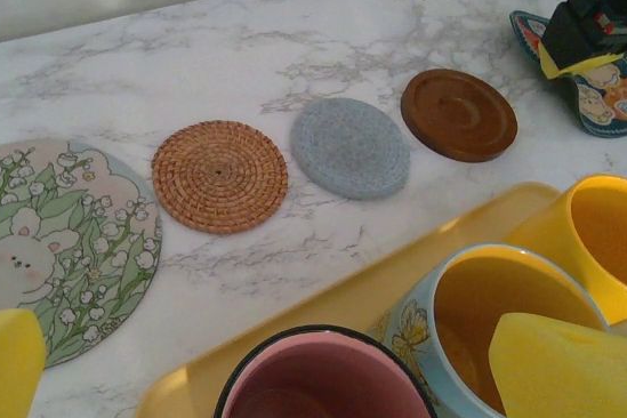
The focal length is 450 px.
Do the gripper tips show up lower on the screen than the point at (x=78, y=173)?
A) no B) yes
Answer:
B) yes
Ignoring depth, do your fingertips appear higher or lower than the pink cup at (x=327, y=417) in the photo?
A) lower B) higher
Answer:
B) higher
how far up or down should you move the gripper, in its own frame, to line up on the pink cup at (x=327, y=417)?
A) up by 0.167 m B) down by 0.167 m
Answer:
B) down by 0.167 m
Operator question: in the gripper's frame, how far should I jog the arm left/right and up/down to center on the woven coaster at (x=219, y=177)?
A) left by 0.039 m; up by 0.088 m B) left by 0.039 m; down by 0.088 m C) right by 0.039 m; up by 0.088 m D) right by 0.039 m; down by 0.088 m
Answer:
B) left by 0.039 m; down by 0.088 m
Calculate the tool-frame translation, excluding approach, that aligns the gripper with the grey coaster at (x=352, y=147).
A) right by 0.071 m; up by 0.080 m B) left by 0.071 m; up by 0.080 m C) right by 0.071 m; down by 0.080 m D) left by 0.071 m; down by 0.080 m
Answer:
C) right by 0.071 m; down by 0.080 m
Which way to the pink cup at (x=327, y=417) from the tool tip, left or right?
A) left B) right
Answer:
B) right
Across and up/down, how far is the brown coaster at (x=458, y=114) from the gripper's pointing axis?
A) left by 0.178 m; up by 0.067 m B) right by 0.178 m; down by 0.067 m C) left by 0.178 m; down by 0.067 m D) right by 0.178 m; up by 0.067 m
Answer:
B) right by 0.178 m; down by 0.067 m
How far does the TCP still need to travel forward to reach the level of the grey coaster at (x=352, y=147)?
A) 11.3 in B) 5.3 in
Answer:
A) 11.3 in
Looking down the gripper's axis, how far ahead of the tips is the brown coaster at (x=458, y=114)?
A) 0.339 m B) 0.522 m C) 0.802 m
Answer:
A) 0.339 m
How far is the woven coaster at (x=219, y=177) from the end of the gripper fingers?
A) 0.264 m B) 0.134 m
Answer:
A) 0.264 m
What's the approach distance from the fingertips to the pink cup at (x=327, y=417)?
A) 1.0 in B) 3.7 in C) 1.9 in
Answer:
B) 3.7 in
